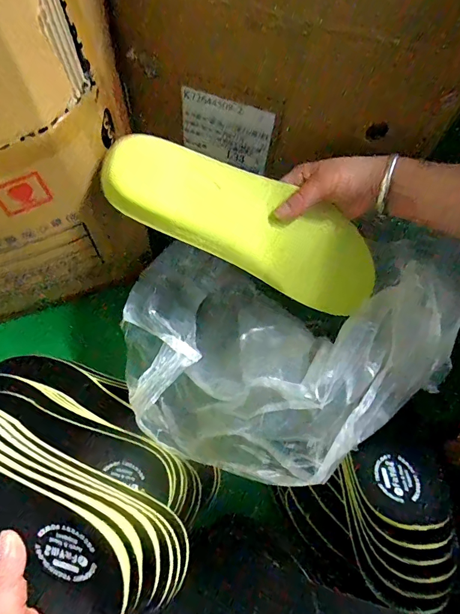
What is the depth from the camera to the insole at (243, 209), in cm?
36.2
